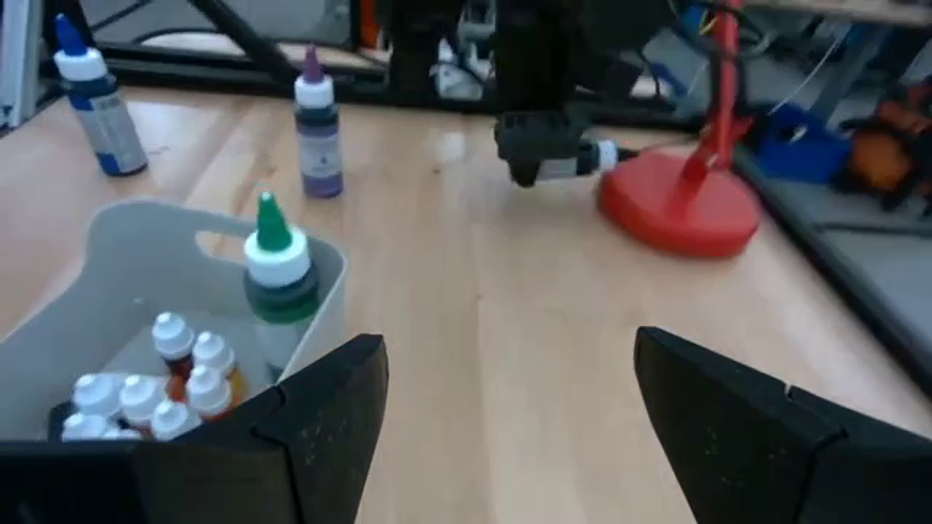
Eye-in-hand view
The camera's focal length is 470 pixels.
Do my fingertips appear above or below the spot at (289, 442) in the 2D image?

Above.

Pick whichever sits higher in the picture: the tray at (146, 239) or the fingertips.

The tray at (146, 239).

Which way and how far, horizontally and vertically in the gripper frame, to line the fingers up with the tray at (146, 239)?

18.8 centimetres to the left, 2.0 centimetres down.

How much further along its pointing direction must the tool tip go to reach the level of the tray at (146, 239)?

14.9 centimetres.

